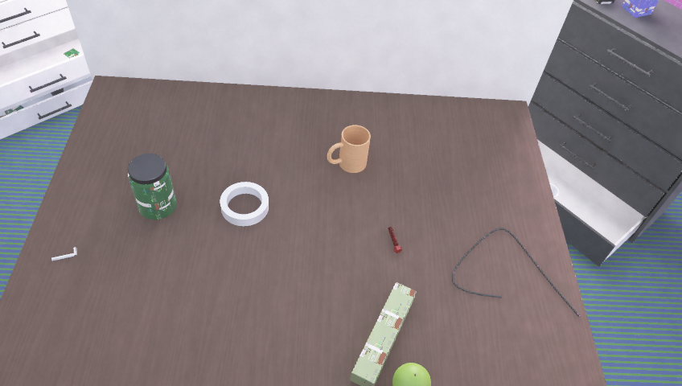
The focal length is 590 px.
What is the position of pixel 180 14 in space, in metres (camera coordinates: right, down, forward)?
(-0.376, -0.420, 1.376)

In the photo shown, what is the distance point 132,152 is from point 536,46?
1003mm

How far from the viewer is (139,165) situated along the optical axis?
1168 millimetres

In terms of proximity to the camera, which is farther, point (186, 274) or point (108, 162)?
point (108, 162)

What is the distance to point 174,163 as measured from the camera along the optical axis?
53.14 inches

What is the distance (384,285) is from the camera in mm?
1184

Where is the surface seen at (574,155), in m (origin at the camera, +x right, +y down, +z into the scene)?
(0.958, -0.153, 2.405)

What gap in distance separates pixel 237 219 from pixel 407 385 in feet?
1.60

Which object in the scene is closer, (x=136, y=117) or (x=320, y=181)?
(x=320, y=181)

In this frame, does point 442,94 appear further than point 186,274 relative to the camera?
Yes

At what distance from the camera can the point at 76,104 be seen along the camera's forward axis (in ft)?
8.88

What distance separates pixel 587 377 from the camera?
3.577ft

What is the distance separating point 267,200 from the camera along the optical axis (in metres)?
1.27

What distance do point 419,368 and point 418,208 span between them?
0.40 meters

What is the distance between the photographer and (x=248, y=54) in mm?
1464

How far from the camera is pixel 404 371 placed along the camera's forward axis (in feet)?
3.32

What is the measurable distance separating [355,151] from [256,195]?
9.57 inches
